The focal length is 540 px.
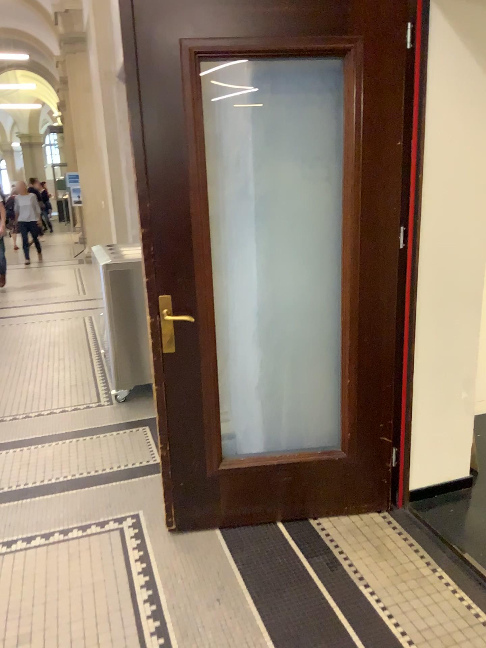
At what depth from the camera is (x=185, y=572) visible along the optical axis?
2.16 metres

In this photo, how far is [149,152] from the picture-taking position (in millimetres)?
1992

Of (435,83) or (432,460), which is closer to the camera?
(435,83)

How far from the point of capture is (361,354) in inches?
89.6

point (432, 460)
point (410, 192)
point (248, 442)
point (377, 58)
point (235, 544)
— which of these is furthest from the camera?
point (248, 442)

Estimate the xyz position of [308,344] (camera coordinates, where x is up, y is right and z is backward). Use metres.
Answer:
(-0.10, 0.30, -2.48)

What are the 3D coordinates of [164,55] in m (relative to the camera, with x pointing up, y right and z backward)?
(0.95, -0.28, -1.91)

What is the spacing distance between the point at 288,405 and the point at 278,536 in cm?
58

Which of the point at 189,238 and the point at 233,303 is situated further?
the point at 233,303

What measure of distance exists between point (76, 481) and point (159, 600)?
1037mm

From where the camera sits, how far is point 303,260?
2.39m

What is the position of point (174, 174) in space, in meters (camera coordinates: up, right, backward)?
(0.55, -0.26, -2.01)

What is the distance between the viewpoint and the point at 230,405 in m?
2.81

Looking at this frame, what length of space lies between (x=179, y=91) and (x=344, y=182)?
701 mm

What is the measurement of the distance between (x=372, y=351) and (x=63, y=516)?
1.64 meters

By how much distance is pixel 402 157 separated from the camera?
6.92 feet

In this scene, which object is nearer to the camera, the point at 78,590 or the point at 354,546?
the point at 78,590

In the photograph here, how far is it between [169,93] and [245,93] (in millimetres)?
428

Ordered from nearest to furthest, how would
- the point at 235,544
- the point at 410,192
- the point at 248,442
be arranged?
1. the point at 410,192
2. the point at 235,544
3. the point at 248,442

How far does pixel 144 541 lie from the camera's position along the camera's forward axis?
2346 mm

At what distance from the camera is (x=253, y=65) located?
2184 millimetres

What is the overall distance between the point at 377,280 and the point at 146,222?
0.96m

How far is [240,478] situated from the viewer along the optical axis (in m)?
2.35
